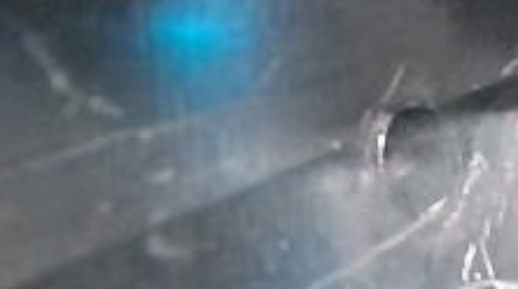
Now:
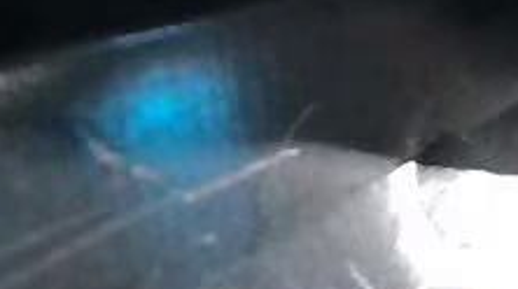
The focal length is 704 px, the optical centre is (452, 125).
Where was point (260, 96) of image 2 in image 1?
moved
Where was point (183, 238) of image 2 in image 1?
moved
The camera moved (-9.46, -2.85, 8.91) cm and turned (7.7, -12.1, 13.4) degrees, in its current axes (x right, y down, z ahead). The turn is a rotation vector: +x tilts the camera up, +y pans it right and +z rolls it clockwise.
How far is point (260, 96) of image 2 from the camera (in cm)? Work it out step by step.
In image 1: it moved, so can't triangulate
Estimated depth ≈ 6.0 cm
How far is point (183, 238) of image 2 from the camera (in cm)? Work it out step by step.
In image 1: it moved, so can't triangulate
Estimated depth ≈ 5.5 cm
